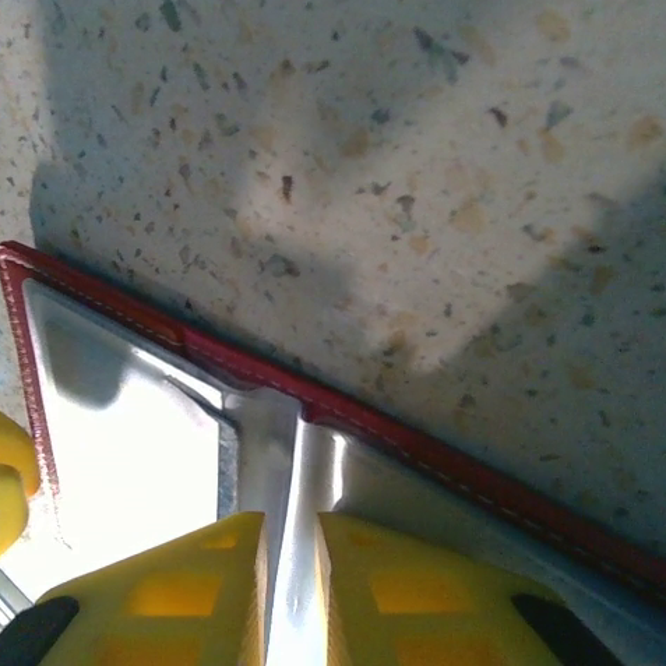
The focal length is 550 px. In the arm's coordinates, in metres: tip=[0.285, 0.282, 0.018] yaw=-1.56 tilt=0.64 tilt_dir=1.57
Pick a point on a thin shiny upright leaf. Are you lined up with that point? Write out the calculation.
Thin shiny upright leaf: at (309, 458)
Spot straight below the gripper: (298, 531)
Gap right in the picture ~ 0.002 m
Gap up in the picture ~ 0.017 m
Picture right, in the arm's axes = (cos(yaw), sin(yaw)) = (cos(-1.56), sin(-1.56)) = (0.011, -1.000)
Picture up, in the arm's axes = (-sin(yaw), cos(yaw)) = (1.000, 0.011)
Move = gap right * picture right + gap up * picture up = 0.002 * (0.011, -1.000) + 0.017 * (1.000, 0.011) = (0.017, -0.002) m
Target = tip + move = (0.285, 0.282) + (0.017, -0.002) = (0.302, 0.280) m
Distance to move = sqrt(0.017**2 + (-0.002)**2) = 0.017 m
Lined up (within 0.02 m)? 0.017 < 0.02, so yes
